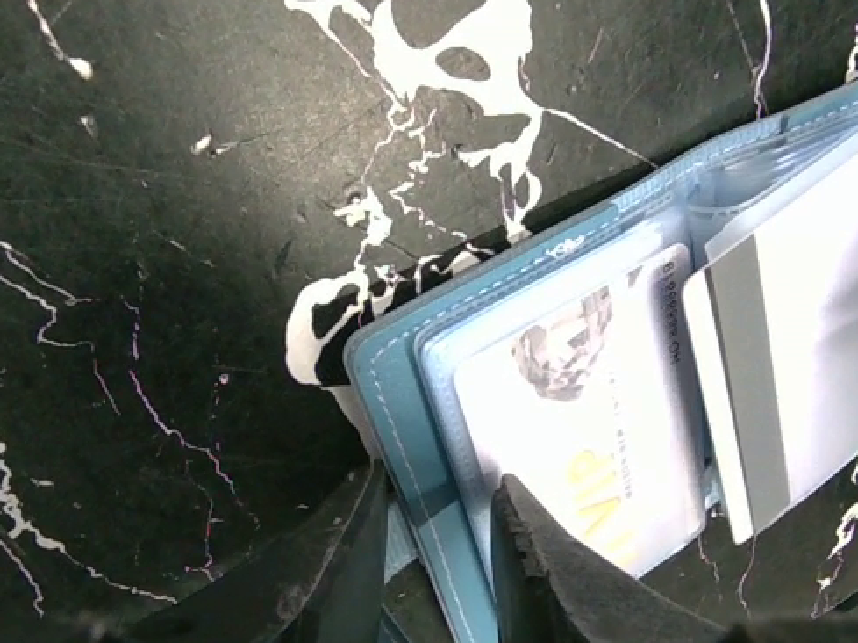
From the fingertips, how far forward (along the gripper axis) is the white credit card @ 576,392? 1.4 cm along the approach axis.
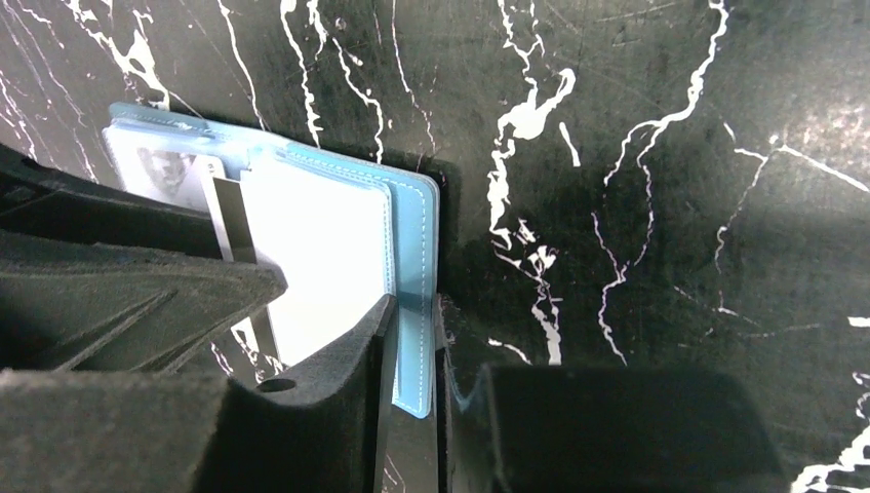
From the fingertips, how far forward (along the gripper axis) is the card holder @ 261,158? 3.8 cm along the approach axis.
